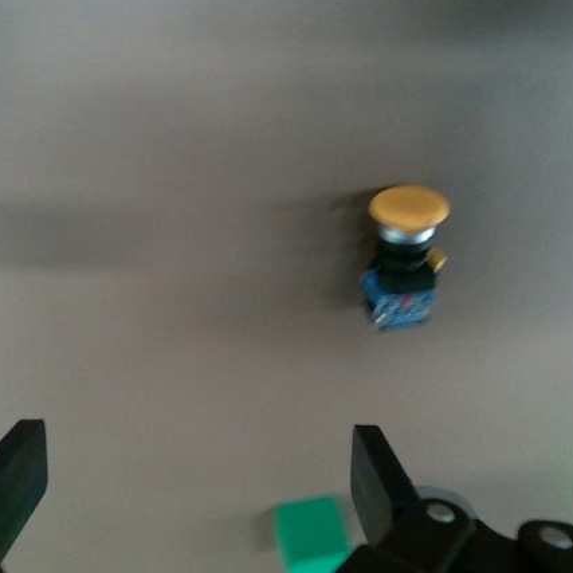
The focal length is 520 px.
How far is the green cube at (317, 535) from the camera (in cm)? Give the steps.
Physical size: about 5.2 cm
Opposite edges: (278, 544), (343, 530)
Size in the image = sqrt((343 - 278)^2 + (544 - 530)^2) = 66 px
Depth = focal length * physical size / size in the image = 520 * 5.2 / 66 = 41.0 cm
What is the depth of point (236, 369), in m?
0.340
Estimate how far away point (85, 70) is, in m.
0.237
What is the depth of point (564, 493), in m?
0.475
